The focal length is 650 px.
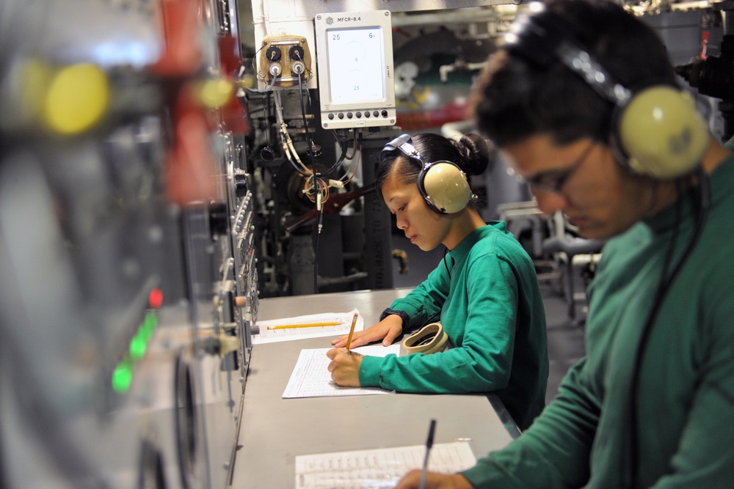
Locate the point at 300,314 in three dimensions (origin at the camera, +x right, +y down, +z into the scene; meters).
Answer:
(-0.21, 0.23, 2.11)

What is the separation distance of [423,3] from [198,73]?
1.73 m

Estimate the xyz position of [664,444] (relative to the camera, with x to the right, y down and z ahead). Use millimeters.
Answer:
(340, 229, 747)

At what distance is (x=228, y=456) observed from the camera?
107 centimetres

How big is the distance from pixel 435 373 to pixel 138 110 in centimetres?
95

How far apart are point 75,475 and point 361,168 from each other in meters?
2.74

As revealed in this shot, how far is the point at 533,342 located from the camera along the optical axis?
4.85ft

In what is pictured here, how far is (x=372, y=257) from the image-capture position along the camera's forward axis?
3.24 m

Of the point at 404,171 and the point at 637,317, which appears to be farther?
the point at 404,171

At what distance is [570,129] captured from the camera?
2.32 ft

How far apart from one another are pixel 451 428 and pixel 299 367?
501mm

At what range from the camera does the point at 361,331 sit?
1.77 metres

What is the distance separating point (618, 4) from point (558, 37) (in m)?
0.15

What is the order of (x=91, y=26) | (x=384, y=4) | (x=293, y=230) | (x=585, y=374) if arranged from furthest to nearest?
(x=293, y=230), (x=384, y=4), (x=585, y=374), (x=91, y=26)

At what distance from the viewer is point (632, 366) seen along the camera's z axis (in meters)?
0.75

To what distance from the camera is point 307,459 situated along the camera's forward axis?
1.11 m

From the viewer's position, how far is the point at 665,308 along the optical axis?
28.4 inches

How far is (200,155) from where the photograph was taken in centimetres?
82

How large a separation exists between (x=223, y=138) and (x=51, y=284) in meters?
0.92

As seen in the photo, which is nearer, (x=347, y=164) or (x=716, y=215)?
(x=716, y=215)

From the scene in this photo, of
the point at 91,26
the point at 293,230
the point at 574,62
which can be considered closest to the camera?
the point at 91,26

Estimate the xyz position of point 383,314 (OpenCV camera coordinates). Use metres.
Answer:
(0.05, 0.20, 1.88)

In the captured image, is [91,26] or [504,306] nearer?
[91,26]
